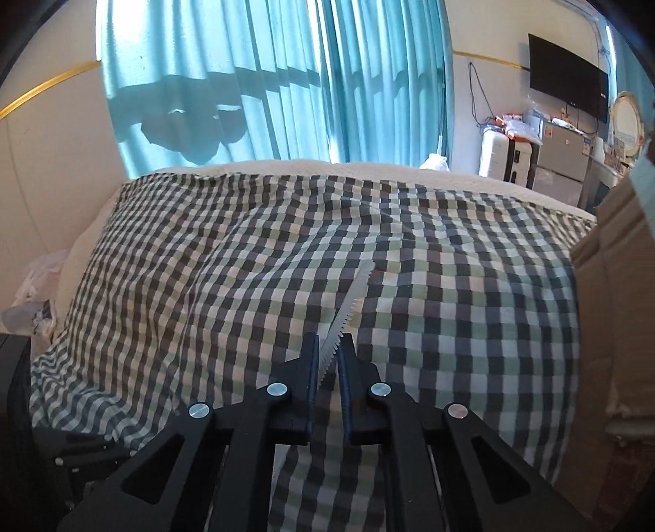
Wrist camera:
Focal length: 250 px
From point (x=431, y=108), how far is the comb seen at (x=348, y=312)?
Answer:
1892 millimeters
dist point (x=504, y=336) to point (x=436, y=85)?
Answer:
1894 millimeters
how far away is the comb seen at (x=348, y=312) from the camera in this shot
Answer:
145 millimeters
I want to know how far point (x=394, y=289) is from the camera.
Answer:
148 millimeters
What depth would a depth sensor at the camera report for point (x=436, y=85)?
Answer:
1264 millimeters
Point (x=504, y=336) further away than point (x=539, y=236)?
Answer:
no
Which one is deeper in the image, point (x=247, y=109) or point (x=431, y=108)?
Answer:
point (x=431, y=108)
What's the distance to point (x=450, y=289) from the camera position?
Answer:
139 millimeters
